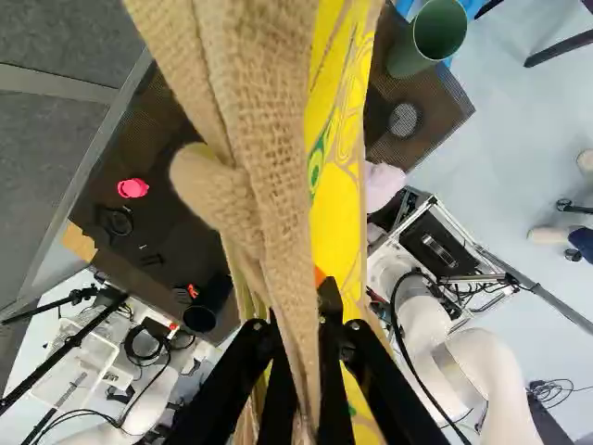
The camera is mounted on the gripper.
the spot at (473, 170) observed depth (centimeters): 118.3
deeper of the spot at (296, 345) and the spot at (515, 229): spot at (515, 229)
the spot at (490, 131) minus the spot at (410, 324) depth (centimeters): 55.5
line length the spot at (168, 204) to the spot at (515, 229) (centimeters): 178.6
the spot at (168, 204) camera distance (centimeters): 62.1
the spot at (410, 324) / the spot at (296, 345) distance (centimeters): 57.7
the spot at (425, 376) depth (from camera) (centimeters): 44.6
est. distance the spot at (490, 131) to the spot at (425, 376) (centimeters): 126.7
